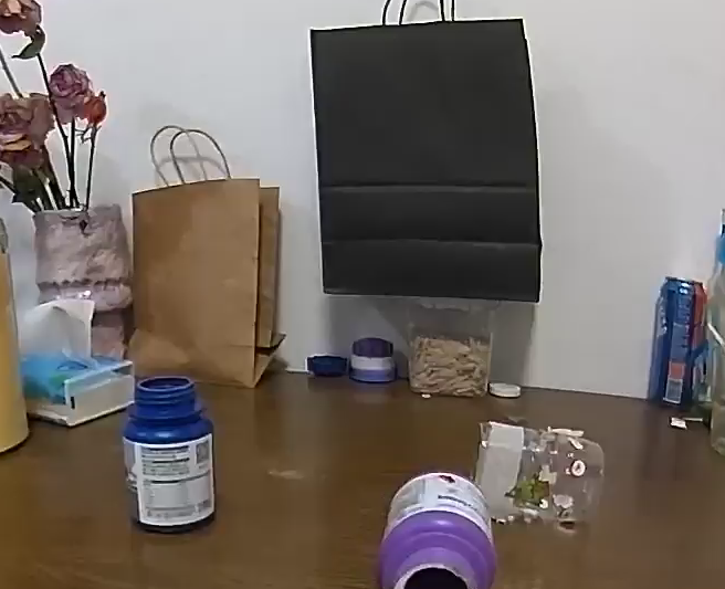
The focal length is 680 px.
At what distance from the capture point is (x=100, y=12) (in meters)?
0.908

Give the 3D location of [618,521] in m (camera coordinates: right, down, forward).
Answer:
(0.206, 0.159, 0.483)

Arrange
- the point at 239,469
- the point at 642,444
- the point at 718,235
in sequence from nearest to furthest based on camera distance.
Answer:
the point at 239,469, the point at 642,444, the point at 718,235

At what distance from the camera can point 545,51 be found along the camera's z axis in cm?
84.8

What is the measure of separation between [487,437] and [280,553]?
0.545 ft

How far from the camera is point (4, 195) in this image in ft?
2.803

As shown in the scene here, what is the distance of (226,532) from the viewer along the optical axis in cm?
43.0

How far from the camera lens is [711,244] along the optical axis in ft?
2.788

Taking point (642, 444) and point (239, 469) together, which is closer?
point (239, 469)

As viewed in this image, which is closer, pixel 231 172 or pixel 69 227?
pixel 69 227

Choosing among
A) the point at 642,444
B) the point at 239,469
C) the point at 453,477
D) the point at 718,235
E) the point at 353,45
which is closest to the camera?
the point at 453,477

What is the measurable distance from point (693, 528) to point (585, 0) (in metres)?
0.673

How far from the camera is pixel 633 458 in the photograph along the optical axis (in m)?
0.631

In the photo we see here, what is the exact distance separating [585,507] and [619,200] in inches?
20.61

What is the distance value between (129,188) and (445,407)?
53.4 cm

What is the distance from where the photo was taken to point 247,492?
1.645ft

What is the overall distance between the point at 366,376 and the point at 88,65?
1.982 ft

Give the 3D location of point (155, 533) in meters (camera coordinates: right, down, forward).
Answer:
(-0.139, 0.160, 0.423)

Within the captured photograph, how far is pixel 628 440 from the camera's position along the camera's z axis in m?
0.686

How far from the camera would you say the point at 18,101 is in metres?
0.735

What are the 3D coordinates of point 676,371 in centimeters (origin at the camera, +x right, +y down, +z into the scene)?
(41.5, 7.2, 82.4)

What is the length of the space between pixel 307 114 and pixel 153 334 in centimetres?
36.6

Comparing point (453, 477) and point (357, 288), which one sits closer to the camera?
point (453, 477)
